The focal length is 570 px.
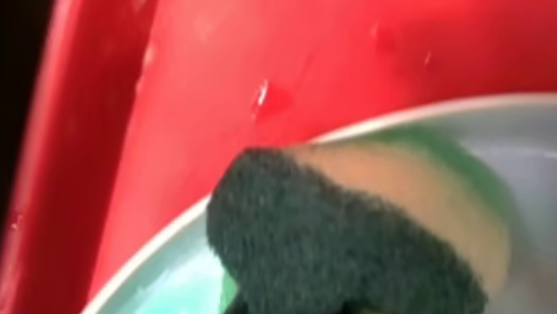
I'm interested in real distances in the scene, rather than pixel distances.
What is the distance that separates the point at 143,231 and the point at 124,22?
0.04 meters

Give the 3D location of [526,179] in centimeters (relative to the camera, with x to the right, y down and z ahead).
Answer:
(4.6, 0.4, 10.5)

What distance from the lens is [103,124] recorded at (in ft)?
0.36

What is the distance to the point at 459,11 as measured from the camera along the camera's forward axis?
10.7 cm

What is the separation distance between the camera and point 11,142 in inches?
4.51

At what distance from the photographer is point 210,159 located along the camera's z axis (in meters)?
0.11

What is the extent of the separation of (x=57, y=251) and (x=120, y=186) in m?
0.02

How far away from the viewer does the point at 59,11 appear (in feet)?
0.31

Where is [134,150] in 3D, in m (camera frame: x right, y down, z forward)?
(-0.028, -0.001, 0.114)

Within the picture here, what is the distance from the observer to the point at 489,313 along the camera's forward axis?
113 mm

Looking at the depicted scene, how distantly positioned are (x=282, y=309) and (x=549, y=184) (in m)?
0.06

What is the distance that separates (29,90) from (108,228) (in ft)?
0.10

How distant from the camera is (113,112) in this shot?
0.360 ft

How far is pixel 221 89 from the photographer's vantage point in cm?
11.1

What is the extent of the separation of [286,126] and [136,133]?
2.9 cm

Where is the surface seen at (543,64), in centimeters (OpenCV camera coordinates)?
(5.2, -1.8, 10.9)

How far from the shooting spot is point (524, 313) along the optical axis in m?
0.11

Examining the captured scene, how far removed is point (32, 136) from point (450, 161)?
2.90 inches
